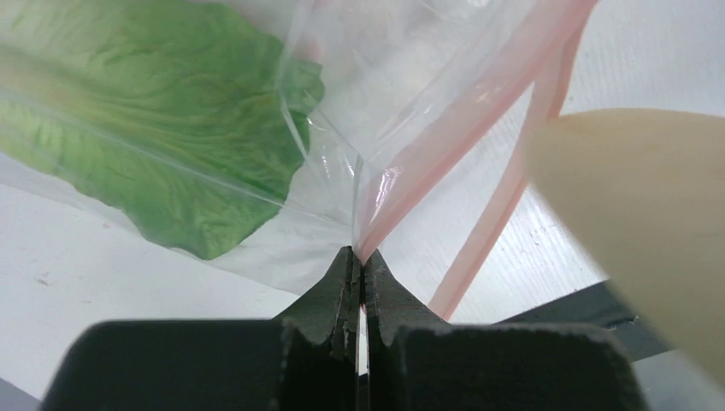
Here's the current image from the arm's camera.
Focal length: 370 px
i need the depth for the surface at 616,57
It's roughly 22.7 cm from the lens.
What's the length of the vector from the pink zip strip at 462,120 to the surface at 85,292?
The distance is about 36.6 cm.
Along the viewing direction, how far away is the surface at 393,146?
The surface at 393,146 sits about 27.5 cm away.
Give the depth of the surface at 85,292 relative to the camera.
It's 33.2 cm away.
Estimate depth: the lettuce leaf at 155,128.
Its depth is about 25.8 cm.
